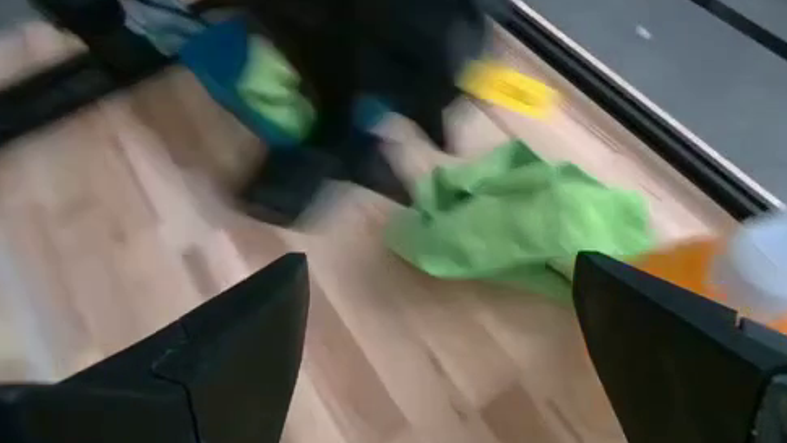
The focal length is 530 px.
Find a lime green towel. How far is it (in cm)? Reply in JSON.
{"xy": [510, 210], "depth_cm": 42.1}
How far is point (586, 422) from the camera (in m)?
0.375
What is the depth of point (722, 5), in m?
1.847
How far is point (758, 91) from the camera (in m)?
1.642
